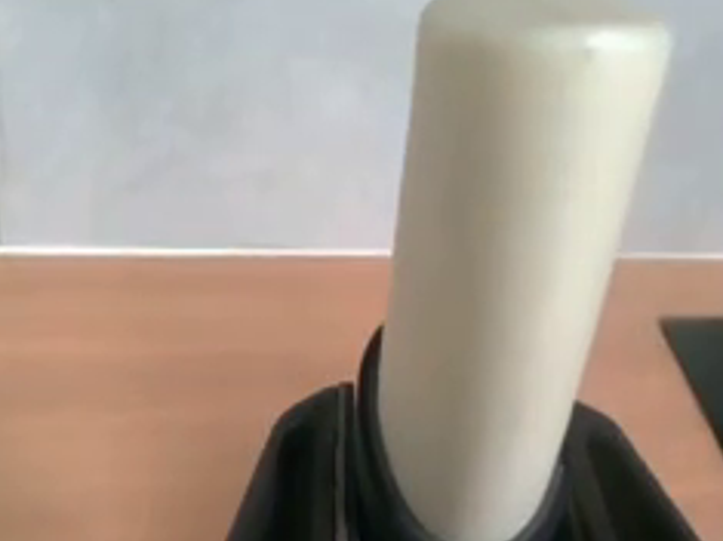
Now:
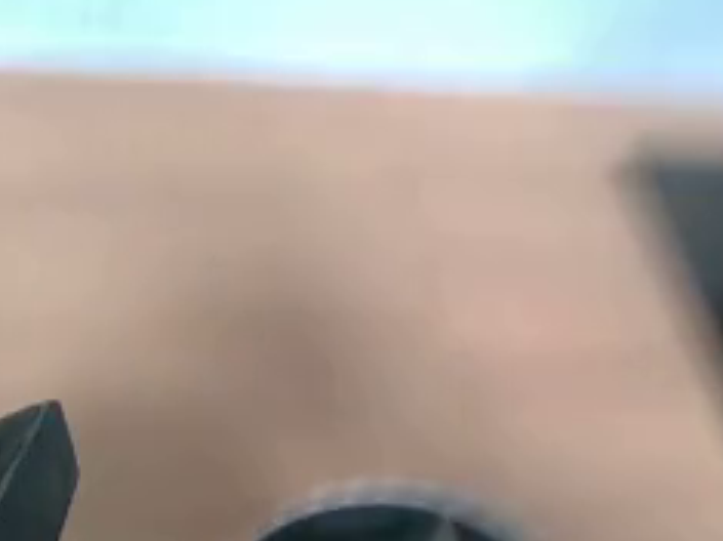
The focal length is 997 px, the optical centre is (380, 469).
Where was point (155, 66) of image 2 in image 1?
[235, 244]
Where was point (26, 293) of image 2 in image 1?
[123, 460]
